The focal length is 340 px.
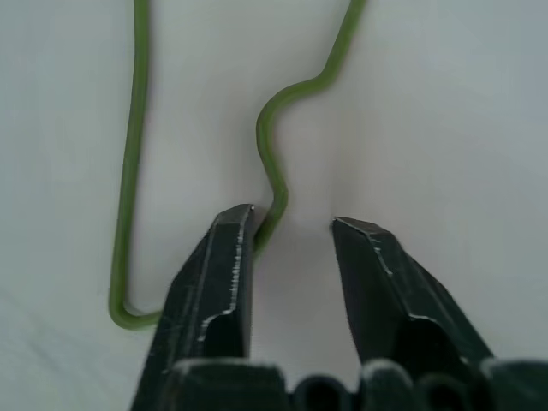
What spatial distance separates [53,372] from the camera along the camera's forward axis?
11.3 centimetres

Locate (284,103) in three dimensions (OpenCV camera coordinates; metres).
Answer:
(0.004, -0.031, 0.104)

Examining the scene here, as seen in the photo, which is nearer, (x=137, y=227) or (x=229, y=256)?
(x=229, y=256)

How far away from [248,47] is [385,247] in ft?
0.24

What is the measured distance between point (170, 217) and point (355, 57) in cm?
7.6

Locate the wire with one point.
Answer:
[271,175]

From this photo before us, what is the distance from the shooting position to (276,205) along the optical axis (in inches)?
4.13

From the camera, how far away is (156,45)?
0.10m

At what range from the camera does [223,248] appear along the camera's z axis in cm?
7.0

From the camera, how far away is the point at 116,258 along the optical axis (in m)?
0.11

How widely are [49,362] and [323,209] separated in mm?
105

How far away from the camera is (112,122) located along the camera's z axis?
0.10 meters

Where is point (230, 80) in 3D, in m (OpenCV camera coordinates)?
(-0.012, -0.039, 0.105)

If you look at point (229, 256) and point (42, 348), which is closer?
point (229, 256)

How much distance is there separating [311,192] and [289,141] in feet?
0.06

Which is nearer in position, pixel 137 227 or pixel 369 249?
pixel 369 249

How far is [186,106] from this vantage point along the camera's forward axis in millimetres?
106

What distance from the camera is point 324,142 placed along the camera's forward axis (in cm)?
10.5
